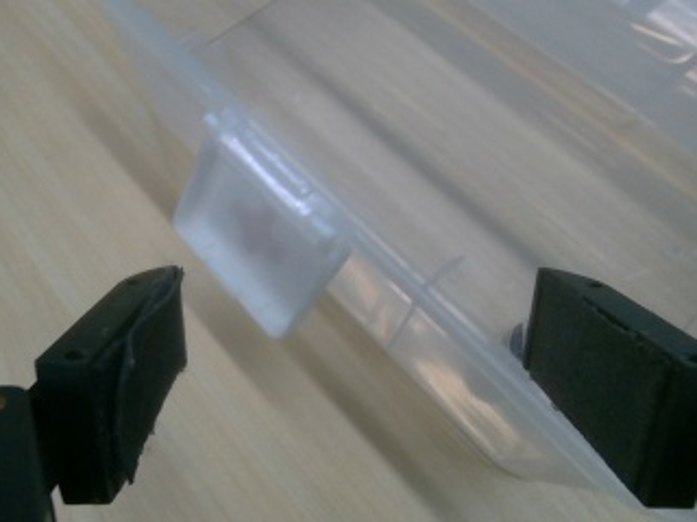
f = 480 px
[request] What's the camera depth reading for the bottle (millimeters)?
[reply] I don't see a bottle.
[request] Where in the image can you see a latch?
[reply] <264, 233>
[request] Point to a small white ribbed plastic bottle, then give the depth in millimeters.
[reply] I can't answer that: there isn't a small white ribbed plastic bottle in the photo.
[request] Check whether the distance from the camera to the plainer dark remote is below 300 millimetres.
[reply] I can't find the plainer dark remote in this picture.
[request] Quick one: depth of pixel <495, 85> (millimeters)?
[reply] Pixel <495, 85> sits about 294 millimetres away.
